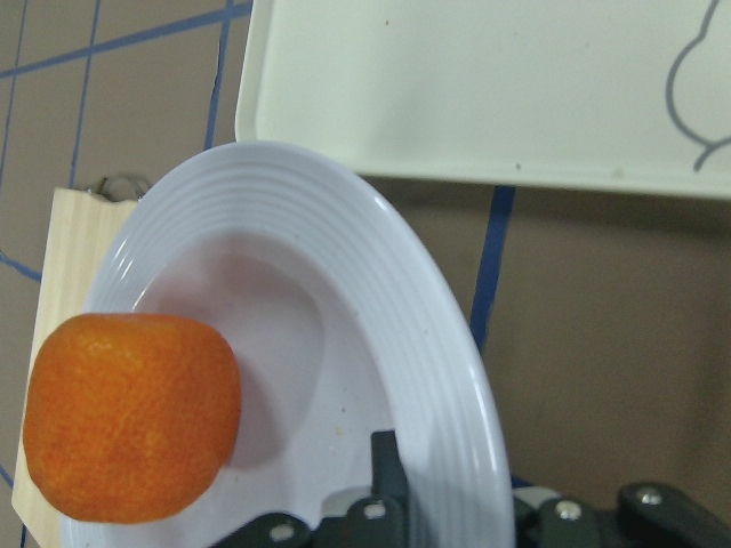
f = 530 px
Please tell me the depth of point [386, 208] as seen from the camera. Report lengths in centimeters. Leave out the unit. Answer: 12.9
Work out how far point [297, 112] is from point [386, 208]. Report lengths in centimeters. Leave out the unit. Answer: 21.1
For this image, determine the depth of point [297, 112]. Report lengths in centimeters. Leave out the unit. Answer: 31.8
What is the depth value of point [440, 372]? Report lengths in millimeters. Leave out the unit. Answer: 119
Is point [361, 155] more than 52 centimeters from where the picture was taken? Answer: No
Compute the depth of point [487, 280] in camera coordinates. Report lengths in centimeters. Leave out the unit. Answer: 23.4
